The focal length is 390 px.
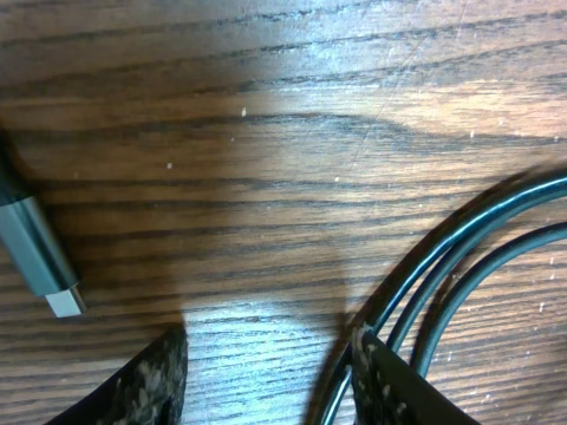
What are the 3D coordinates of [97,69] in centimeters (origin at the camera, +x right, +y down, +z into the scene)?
(-3.6, -2.8, 7.3)

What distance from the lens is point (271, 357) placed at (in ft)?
0.334

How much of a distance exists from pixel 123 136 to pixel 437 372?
0.355 feet

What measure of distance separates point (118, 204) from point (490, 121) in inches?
3.47

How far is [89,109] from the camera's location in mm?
75

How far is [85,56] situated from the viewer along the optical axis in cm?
7.2

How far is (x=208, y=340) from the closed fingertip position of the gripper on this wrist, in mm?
16

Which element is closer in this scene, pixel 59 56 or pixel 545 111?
pixel 59 56

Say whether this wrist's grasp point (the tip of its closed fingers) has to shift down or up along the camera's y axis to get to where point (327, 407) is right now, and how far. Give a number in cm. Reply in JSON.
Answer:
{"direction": "down", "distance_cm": 2.2}

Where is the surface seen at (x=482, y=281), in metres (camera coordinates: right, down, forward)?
(0.055, 0.019, 0.108)

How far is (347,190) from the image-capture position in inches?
3.58

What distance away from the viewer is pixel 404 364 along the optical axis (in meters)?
0.074

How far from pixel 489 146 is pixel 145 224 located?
0.274 feet

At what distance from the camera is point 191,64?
7.6 cm

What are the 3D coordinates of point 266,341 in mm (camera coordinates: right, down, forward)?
(-5, 34, 100)

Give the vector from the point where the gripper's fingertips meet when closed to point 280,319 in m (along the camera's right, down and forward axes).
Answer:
(0.002, -0.006, 0.004)

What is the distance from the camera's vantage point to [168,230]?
0.281 ft

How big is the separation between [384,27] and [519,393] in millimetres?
122

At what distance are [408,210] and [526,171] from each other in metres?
0.033

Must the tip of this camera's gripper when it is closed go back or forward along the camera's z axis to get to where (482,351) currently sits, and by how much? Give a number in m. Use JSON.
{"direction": "forward", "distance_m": 0.021}

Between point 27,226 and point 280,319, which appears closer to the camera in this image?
point 27,226

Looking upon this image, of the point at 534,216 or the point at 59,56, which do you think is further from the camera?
the point at 534,216

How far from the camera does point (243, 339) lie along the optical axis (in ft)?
0.324

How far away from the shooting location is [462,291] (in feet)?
0.344
